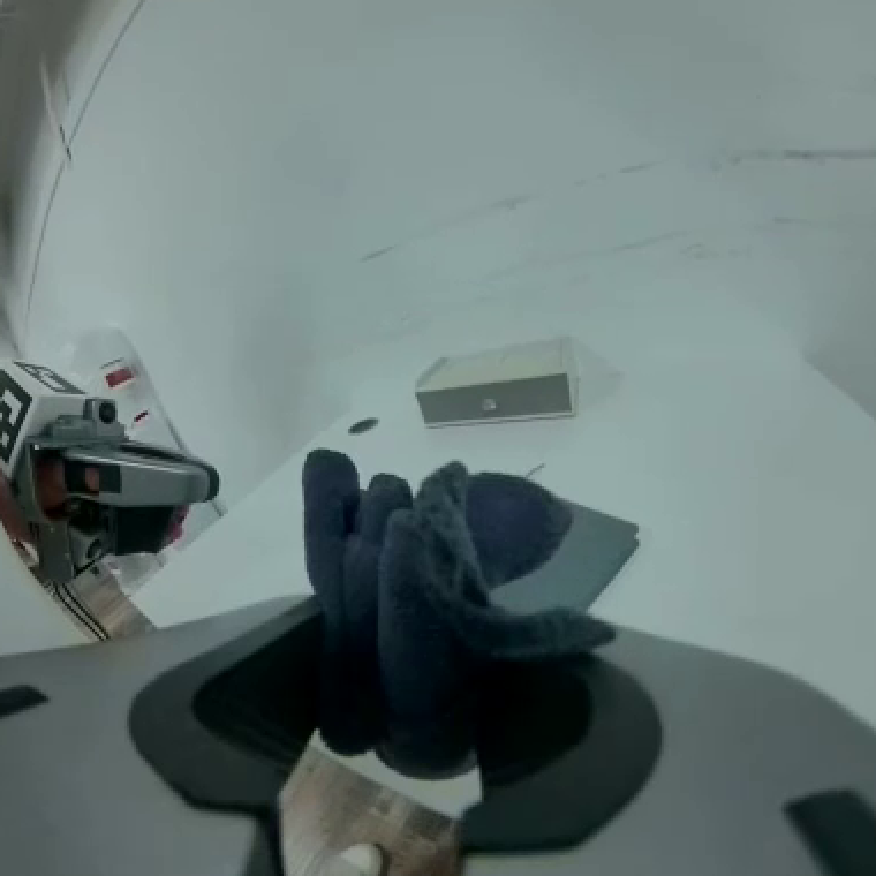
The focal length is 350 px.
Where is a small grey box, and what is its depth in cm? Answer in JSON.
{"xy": [519, 379], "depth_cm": 48.0}
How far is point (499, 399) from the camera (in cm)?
51.1
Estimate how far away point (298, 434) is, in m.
1.012
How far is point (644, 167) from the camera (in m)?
0.373
